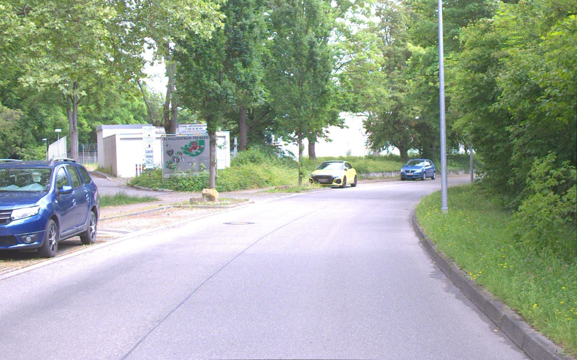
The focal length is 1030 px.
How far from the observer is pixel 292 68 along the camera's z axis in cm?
4886

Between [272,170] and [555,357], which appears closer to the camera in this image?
[555,357]

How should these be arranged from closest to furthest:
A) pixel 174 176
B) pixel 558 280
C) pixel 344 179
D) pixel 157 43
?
pixel 558 280 → pixel 157 43 → pixel 174 176 → pixel 344 179

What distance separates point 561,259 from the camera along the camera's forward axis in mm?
11671

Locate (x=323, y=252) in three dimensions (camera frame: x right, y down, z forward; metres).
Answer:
(0.63, 1.29, 17.42)

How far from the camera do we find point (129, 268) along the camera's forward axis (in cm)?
1472

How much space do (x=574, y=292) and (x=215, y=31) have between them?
23072mm

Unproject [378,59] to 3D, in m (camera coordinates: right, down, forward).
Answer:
(6.08, -7.69, 68.39)

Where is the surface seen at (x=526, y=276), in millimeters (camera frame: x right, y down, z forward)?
(2609, 1084, 11175)

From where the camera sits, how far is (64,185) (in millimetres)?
16497

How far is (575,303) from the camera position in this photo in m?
9.03

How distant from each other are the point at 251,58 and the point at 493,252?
852 inches

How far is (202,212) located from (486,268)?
717 inches

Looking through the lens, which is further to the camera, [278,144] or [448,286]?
[278,144]

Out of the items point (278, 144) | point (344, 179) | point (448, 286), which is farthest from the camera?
point (278, 144)

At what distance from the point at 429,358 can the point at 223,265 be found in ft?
24.2

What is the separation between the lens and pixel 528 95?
1803cm

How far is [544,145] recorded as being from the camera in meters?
20.7

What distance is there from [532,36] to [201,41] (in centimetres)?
1256

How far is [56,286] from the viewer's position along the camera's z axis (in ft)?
41.5

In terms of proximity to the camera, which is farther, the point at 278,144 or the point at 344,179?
the point at 278,144

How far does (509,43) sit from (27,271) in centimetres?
1353

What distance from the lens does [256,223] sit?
2484 cm
